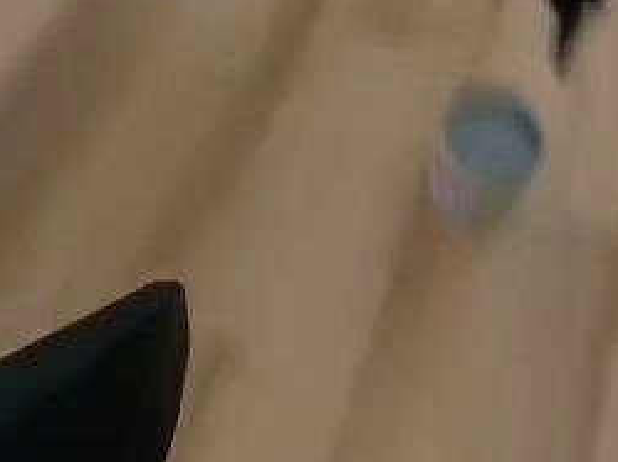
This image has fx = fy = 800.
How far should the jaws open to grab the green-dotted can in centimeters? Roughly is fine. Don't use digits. six centimetres
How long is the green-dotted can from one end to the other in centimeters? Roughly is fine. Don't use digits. nine centimetres
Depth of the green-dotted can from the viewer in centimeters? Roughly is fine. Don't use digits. forty-eight centimetres
